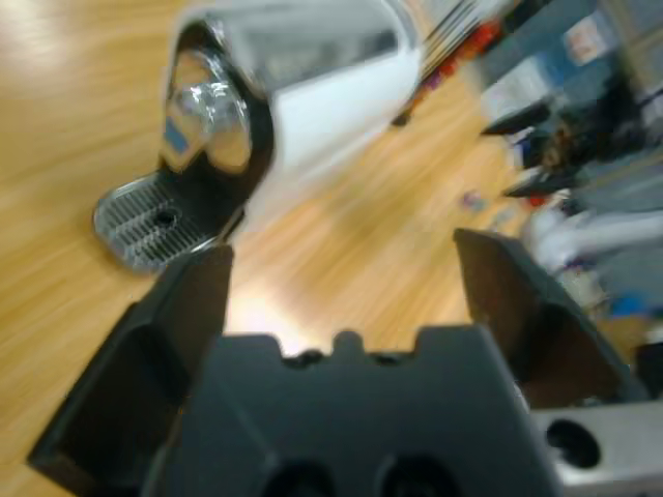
In the comparison between the spot at pixel 550,168 and the spot at pixel 496,210, the closer to the camera is the spot at pixel 550,168.
The range from the camera to the spot at pixel 255,213 is 27.2 cm.
The z-distance from the camera to the spot at pixel 18,291 is 23.8 cm.
Seen from the camera, the spout at 202,109 lies at a depth of 17.6 cm.
The distance between the camera and the spot at pixel 139,125 comes out to 32.3 cm.
As for the spot at pixel 496,227 and the spot at pixel 407,287, the farther away is the spot at pixel 496,227.
The distance of the spot at pixel 550,168 from the spot at pixel 496,227 is about 37.7 cm.
The straight-line distance between the spout at 202,109 and the spot at pixel 496,210 is 74.7 cm.
